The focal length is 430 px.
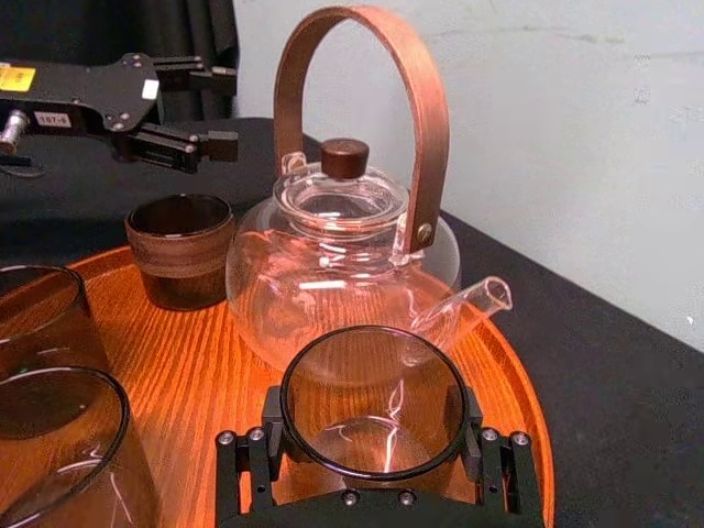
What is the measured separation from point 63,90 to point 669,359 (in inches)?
17.20

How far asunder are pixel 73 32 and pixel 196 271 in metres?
0.746

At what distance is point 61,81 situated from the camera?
0.281 meters

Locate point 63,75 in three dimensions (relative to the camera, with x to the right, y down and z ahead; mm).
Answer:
(-194, -130, 285)

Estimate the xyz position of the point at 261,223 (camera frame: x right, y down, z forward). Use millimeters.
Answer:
(-55, -28, 254)

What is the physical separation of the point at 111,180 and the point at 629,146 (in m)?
0.533

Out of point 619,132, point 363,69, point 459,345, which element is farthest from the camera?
point 363,69

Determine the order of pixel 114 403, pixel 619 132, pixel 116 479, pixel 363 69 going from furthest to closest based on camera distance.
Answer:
pixel 363 69
pixel 619 132
pixel 114 403
pixel 116 479

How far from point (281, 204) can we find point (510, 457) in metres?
0.167

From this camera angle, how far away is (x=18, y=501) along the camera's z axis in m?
0.188

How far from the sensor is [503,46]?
1.240 ft

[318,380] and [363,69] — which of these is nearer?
[318,380]

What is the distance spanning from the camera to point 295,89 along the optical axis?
0.264m

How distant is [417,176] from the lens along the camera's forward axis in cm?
19.3

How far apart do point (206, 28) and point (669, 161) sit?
86.5cm

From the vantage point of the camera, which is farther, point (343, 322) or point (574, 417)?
point (574, 417)

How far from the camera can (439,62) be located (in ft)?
1.461

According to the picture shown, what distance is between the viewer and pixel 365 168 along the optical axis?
0.244 metres

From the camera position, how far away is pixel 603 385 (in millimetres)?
265

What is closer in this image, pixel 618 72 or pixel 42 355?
pixel 42 355

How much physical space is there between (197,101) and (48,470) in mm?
880

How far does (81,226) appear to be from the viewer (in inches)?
16.39

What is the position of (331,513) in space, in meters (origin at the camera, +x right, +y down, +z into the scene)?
(-0.006, 0.067, 0.119)
